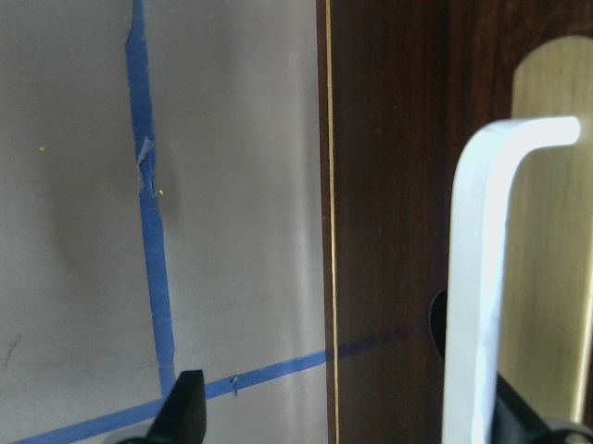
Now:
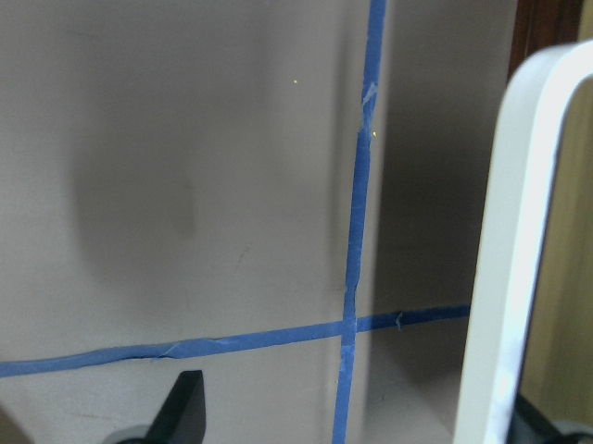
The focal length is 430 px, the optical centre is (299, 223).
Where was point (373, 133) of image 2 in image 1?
[160, 191]
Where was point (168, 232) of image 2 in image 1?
out of view
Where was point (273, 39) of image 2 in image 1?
[2, 105]
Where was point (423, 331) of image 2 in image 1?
[269, 390]
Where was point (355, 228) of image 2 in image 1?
[157, 297]
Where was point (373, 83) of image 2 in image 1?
[148, 138]
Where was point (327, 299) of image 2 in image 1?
[137, 378]
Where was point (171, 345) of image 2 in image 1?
out of view
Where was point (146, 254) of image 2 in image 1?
out of view
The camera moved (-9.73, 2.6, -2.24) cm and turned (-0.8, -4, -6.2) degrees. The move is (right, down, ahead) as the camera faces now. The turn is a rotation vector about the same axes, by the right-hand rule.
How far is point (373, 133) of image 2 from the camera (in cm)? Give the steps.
Match in image 1: (160, 191)
Lens distortion: small
Corrected for the turn = (160, 191) rotated by (0.8, 4, 6.2) degrees = (197, 173)
Parallax in x = 197 - 373 = -176 px
Pixels from centre = 197 - 299 = -102 px
Depth = (focal length × move right - pixels from centre × move ahead) / parallax = (430 × (-9.73) - (-102) × (-2.24)) / (-176) = (-4183.9 - 228.48) / (-176) = -4412.38 / (-176) = 25.1 cm
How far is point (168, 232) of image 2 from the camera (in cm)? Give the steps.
Match in image 1: out of view, so can't triangulate
Estimated depth ≈ 21.9 cm
